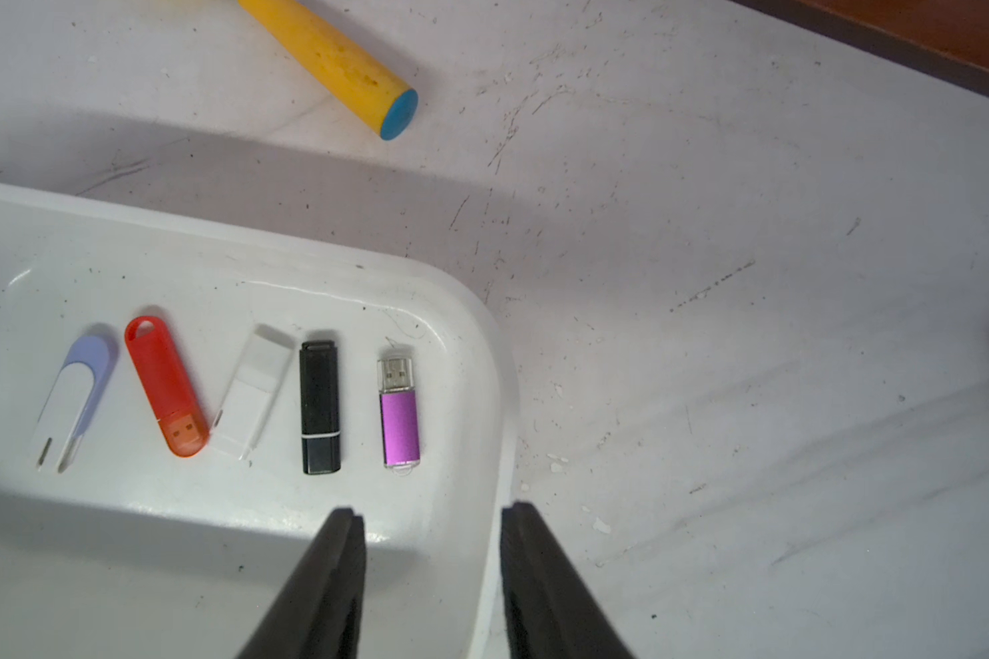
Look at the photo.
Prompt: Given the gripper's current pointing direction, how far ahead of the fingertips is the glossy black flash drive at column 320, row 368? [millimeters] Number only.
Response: 108

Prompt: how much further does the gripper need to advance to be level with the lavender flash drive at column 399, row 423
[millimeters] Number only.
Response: 100

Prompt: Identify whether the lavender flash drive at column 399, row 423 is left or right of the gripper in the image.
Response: left

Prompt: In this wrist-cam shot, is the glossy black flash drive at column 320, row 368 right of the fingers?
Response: No.

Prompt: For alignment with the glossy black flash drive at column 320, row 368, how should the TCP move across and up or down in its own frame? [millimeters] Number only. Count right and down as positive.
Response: -53, 43

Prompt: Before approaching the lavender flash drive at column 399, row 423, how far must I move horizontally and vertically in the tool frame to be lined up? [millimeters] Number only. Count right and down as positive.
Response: -16, 67

